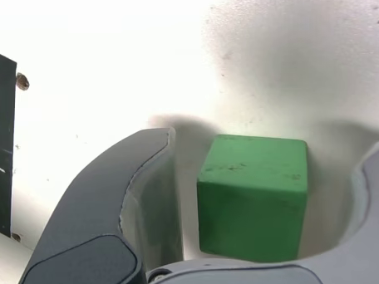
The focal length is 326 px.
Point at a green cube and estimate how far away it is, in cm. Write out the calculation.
Location: (253, 198)
Edges: (197, 194), (306, 202)
Apparent size = √((306 - 197)² + (202 - 194)²) = 109 px
True size ≈ 4.0 cm
Distance = focal length × true size / apparent size = 326 × 4.0 / 109 = 12.0 cm
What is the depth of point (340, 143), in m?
0.140
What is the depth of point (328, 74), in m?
0.127
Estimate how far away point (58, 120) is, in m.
0.180
